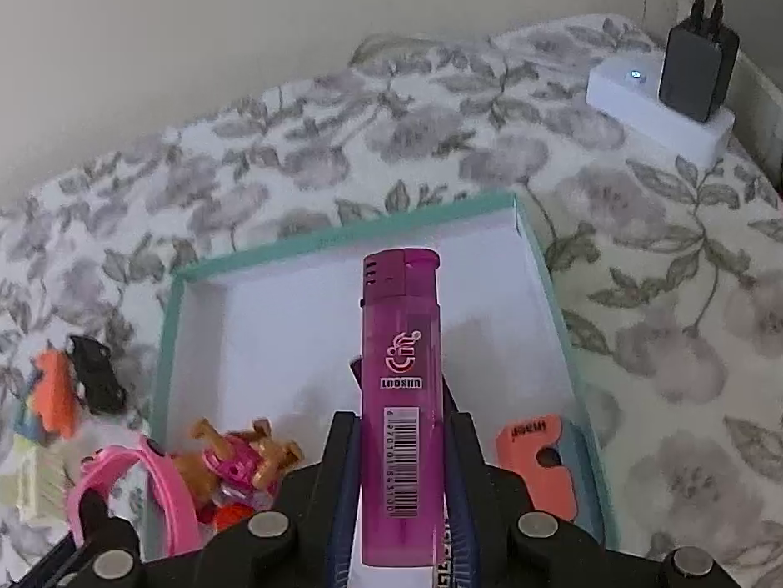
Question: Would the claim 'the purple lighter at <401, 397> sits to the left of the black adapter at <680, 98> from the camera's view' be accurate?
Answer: Yes.

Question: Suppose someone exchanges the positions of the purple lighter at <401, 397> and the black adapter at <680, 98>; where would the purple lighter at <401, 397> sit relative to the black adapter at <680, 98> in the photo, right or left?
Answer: Right.

